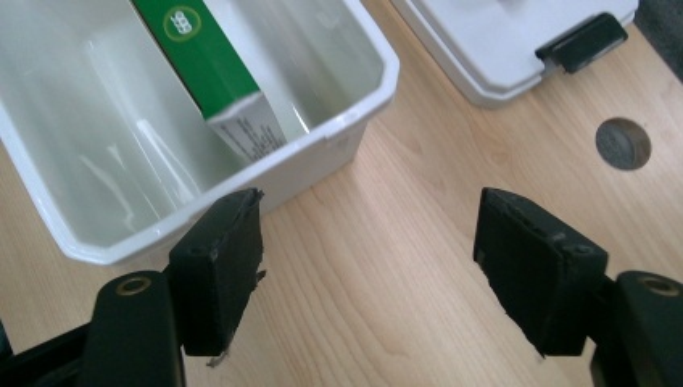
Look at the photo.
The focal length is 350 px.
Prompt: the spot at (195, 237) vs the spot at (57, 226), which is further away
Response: the spot at (57, 226)

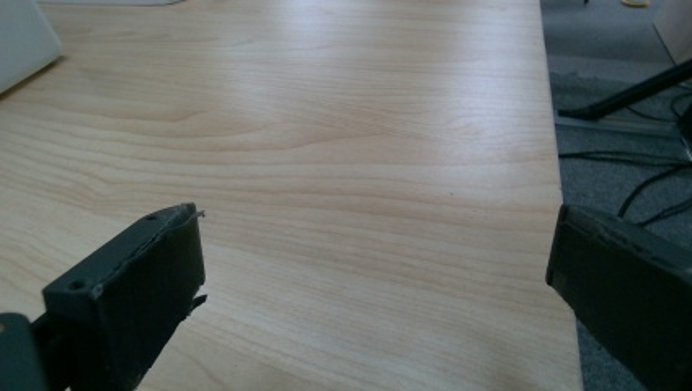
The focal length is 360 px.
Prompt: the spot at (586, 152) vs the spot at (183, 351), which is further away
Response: the spot at (586, 152)

